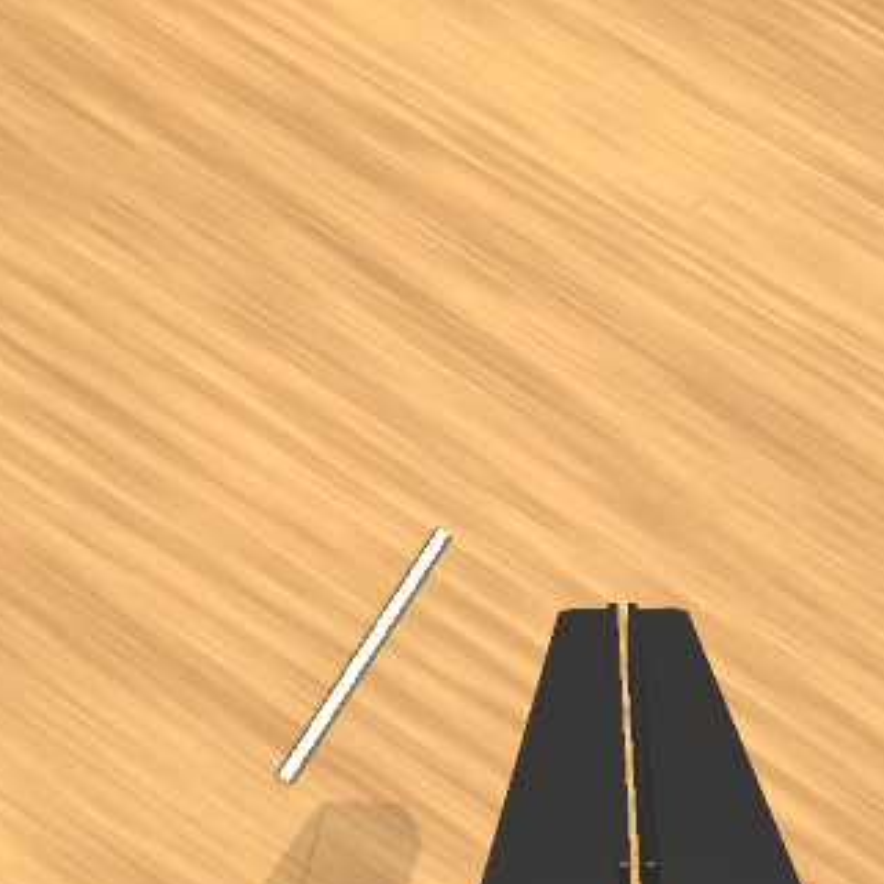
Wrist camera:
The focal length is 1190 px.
TCP lateral offset to the driver bit at pixel (364, 656): Left 3.5 cm
gripper lateral delta to the surface at (461, 769): Left 2.1 cm
the driver bit at pixel (364, 656) forward distance from tips along the tool axis: 4.2 cm
